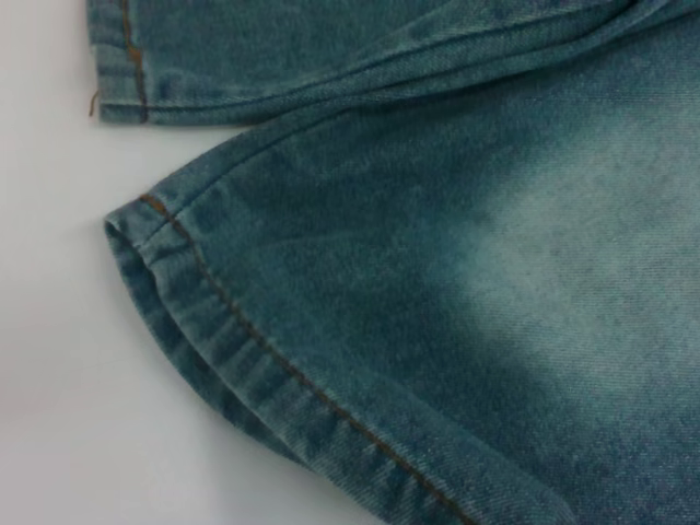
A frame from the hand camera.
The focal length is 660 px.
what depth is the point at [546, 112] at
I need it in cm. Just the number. 22.7
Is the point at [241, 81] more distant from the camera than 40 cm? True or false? false
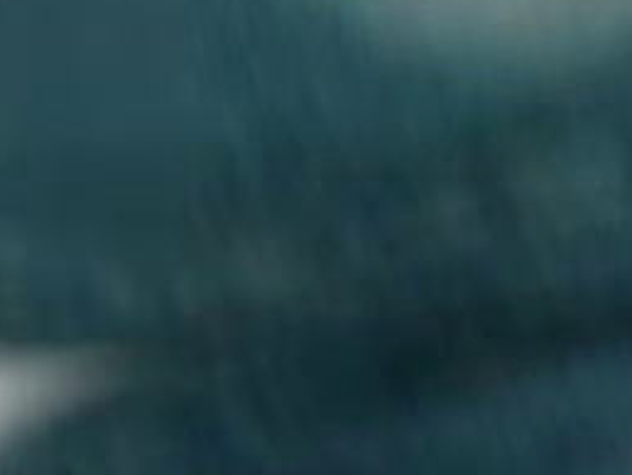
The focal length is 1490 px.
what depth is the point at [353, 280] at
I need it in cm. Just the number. 26.6
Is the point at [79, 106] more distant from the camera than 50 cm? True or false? false
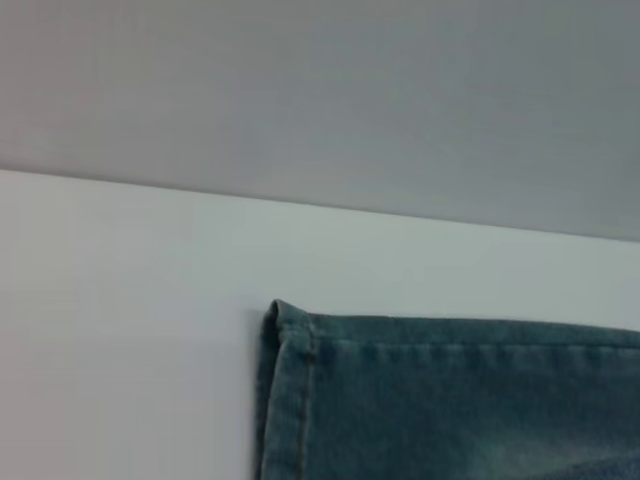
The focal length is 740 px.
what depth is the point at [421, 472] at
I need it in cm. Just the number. 30.3
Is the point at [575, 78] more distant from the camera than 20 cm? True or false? true
